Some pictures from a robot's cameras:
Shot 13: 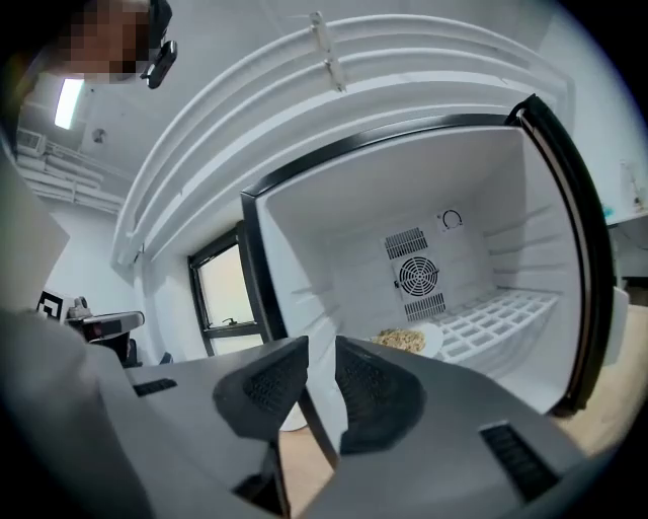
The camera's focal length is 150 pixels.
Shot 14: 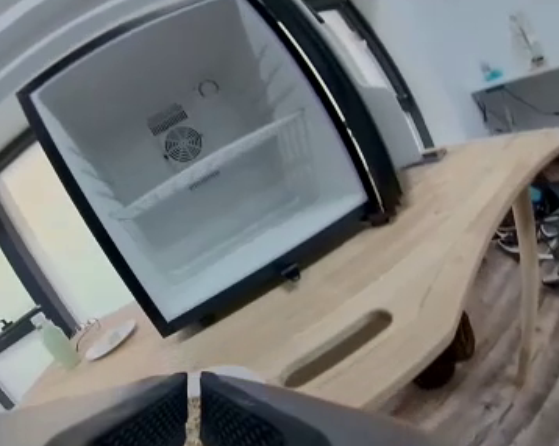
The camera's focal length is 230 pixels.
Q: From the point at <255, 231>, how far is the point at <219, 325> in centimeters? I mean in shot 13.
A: 167.1 cm
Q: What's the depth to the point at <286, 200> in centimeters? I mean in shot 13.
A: 16.0 cm
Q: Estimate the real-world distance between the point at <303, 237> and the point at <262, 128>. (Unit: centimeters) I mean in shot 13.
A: 92.4 cm
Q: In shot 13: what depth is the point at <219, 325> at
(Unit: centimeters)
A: 131.7 cm
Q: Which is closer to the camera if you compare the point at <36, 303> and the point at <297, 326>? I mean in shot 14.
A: The point at <297, 326>
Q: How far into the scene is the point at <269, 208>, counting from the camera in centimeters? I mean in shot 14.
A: 57.1 cm
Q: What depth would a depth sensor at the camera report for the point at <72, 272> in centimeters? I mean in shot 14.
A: 87.1 cm
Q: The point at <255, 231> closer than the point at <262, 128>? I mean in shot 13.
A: Yes
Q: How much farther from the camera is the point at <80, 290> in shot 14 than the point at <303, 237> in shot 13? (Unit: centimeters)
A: 66.5 cm
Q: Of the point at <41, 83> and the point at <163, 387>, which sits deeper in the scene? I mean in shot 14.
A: The point at <41, 83>
